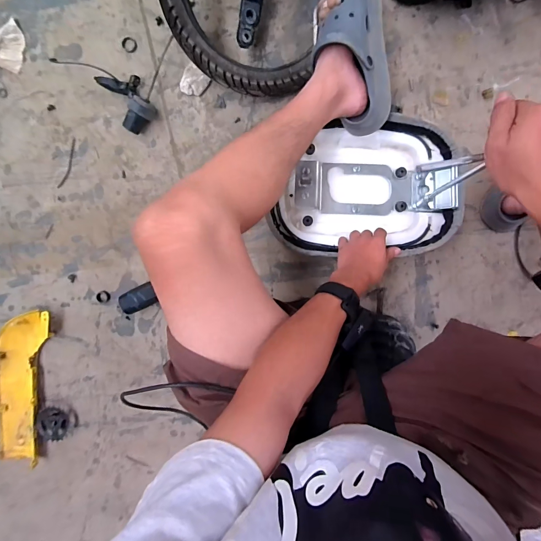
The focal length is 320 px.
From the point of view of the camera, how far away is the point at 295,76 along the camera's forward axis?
0.590 m

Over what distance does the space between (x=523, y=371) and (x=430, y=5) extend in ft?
2.266

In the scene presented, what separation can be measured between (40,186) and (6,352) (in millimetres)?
370

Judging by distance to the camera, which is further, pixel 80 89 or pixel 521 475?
pixel 80 89

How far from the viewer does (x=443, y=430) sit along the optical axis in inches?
14.66

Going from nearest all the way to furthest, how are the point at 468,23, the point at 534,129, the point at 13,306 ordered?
the point at 534,129 → the point at 468,23 → the point at 13,306

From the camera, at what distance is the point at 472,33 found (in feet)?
1.940

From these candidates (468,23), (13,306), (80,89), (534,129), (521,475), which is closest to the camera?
(534,129)

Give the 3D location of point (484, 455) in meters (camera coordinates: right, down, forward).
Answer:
(0.241, 0.206, 0.359)

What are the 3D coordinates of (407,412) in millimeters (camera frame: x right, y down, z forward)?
(169, 173, 394)

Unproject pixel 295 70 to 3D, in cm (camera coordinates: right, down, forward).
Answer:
(4.8, -38.4, 59.0)

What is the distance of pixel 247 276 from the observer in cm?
40.5

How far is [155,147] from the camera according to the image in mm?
701

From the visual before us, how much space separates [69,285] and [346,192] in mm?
640

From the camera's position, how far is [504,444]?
0.352 meters

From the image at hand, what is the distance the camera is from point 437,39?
59.7 cm

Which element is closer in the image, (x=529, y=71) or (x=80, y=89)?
(x=529, y=71)

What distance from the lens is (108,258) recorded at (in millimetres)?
743

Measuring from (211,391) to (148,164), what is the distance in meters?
0.523

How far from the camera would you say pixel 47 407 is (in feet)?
2.551

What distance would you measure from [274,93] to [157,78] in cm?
25.7

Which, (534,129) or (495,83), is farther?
(495,83)

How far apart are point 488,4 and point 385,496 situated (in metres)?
0.846
